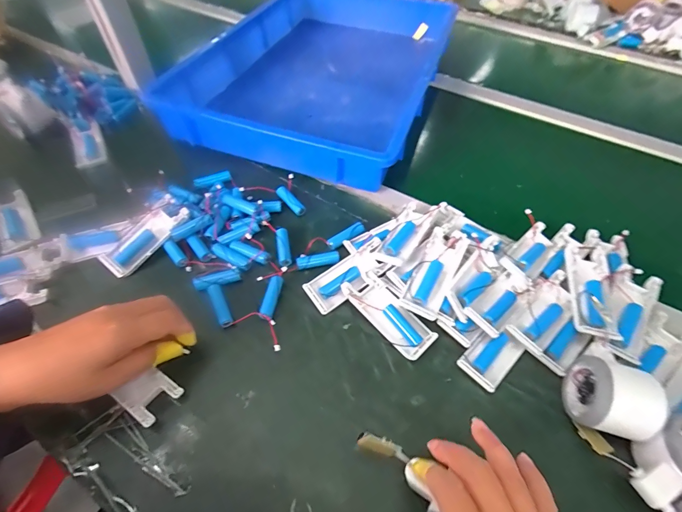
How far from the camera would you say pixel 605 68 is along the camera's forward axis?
828mm

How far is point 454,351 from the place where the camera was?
1.171 ft

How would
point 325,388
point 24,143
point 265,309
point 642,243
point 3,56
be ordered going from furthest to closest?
point 642,243 > point 3,56 > point 24,143 > point 265,309 > point 325,388

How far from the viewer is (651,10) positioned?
0.752 m

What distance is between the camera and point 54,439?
0.298m

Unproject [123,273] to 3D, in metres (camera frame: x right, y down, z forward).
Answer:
(-0.245, 0.020, 0.396)

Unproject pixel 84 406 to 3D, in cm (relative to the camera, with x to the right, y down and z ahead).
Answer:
(-23.1, 13.6, 31.7)

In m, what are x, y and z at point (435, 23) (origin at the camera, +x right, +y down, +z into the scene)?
(0.200, -0.491, 0.744)

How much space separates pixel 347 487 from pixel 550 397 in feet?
0.672

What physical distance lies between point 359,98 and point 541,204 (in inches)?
18.95

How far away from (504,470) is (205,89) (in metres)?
0.638

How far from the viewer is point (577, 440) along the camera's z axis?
0.309m

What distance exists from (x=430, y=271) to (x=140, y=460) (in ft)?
1.027

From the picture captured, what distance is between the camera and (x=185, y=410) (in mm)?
320

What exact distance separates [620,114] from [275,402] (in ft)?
3.421

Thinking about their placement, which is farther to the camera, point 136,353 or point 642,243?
point 642,243

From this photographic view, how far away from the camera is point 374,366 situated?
0.349m

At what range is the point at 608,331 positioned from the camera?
1.114 ft

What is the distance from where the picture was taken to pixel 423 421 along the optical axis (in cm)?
32.0

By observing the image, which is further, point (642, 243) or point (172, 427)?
point (642, 243)

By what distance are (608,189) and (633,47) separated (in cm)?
33.6

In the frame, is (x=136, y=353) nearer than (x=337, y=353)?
Yes

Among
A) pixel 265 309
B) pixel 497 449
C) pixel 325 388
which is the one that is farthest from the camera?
pixel 265 309
